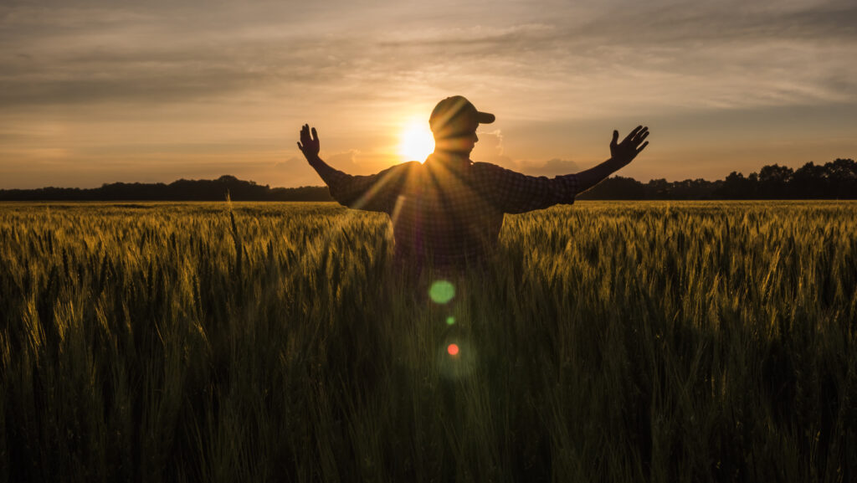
Q1. The point at 414,250 is how far from the camera?
A. 5 ft
B. 10 ft
A1. B. 10 ft

Q2. depth of the baseball cap
A. 2 ft
B. 6 ft
C. 4 ft
D. 9 ft
A2. D. 9 ft

Q3. What depth would a depth sensor at the camera report for the man?
A. 30 ft
B. 10 ft
C. 17 ft
A3. B. 10 ft

Q4. Is the point at 436,241 less than 5 ft from the camera?
A. Yes
B. No
A4. B. No

Q5. how far away is the point at 405,398 from the baseball cap seen at 457,116
A. 5 ft
B. 3 ft
A5. A. 5 ft

Q6. Distance from camera to the point at 449,415: does it exceed 13 ft?
A. No
B. Yes
A6. A. No

Q7. Need depth of the point at 405,398 from the camera.
A. 5 ft
B. 8 ft
A7. A. 5 ft

